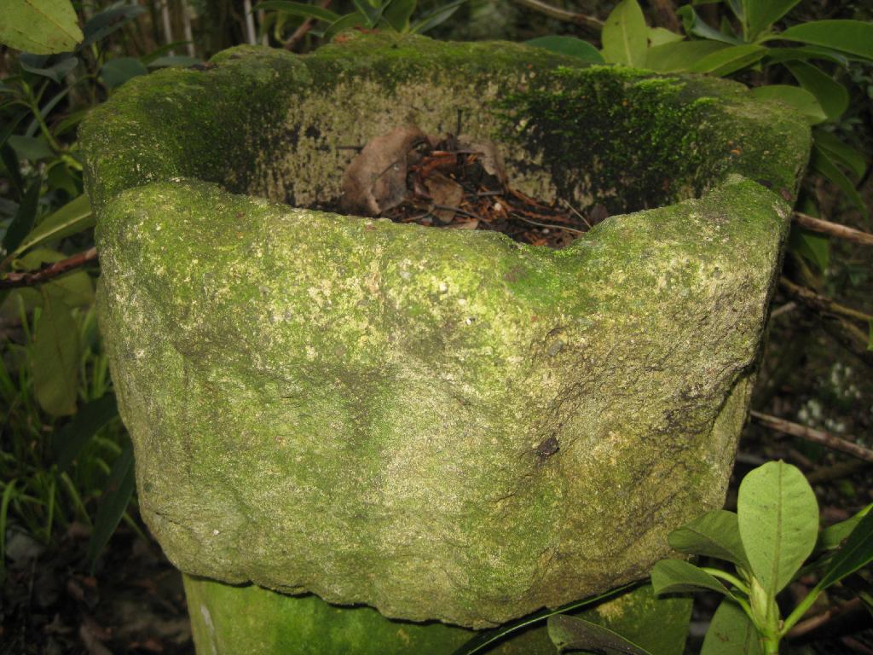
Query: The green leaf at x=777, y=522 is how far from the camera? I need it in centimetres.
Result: 59.5
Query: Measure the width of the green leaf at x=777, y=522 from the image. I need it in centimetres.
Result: 3.9
